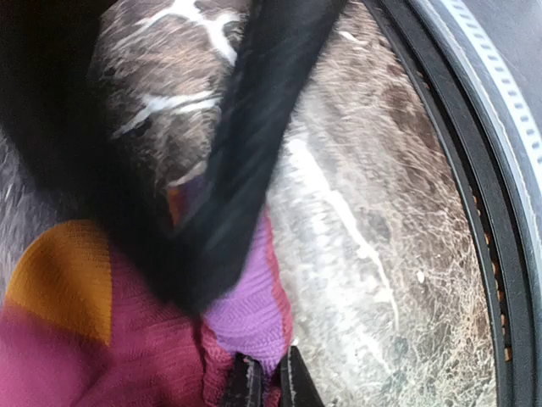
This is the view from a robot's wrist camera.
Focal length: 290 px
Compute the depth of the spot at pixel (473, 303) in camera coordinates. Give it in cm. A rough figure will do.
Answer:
Approximately 12 centimetres.
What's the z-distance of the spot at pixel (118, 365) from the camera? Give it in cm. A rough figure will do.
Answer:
The spot at pixel (118, 365) sits about 8 centimetres away.
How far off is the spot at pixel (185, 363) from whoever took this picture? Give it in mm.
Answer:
Roughly 87 millimetres from the viewpoint.
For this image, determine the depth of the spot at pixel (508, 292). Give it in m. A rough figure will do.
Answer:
Roughly 0.12 metres.
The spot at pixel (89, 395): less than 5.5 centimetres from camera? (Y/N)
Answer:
N
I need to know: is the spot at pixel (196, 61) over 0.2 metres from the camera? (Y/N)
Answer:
N
